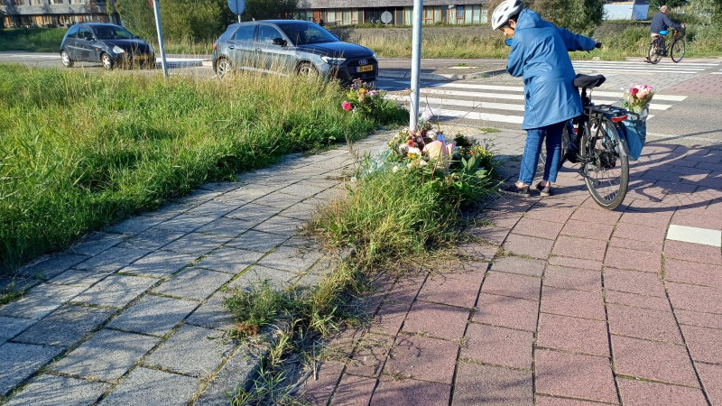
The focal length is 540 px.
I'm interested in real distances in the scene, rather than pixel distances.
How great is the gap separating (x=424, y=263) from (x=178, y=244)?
1736 mm

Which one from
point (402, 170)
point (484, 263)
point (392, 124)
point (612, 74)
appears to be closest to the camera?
point (484, 263)

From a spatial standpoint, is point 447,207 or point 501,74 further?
point 501,74

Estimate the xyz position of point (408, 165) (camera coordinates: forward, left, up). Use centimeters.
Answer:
(451, -39, 31)

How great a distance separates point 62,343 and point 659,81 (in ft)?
46.1

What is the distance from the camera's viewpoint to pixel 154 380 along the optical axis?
238cm

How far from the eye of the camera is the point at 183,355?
2.55 metres

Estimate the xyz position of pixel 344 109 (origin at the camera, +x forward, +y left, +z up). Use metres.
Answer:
(8.13, 0.25, 1.40)

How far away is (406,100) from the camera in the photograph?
34.2ft

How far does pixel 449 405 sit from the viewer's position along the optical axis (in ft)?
7.63

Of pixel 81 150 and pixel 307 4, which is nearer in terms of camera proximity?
pixel 81 150

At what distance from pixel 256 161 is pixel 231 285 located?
295 centimetres

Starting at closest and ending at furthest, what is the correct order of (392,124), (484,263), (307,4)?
(484,263) < (392,124) < (307,4)

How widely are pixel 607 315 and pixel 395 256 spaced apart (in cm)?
135

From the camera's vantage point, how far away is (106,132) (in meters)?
6.05

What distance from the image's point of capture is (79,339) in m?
2.67

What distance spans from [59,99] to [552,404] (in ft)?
28.0

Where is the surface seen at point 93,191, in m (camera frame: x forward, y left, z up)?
(4.83, 2.39, 0.10)

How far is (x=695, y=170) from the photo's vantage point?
5832mm

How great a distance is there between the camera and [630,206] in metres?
4.83

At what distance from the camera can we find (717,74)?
47.7 feet

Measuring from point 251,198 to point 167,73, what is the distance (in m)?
7.27

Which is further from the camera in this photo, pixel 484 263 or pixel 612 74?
pixel 612 74
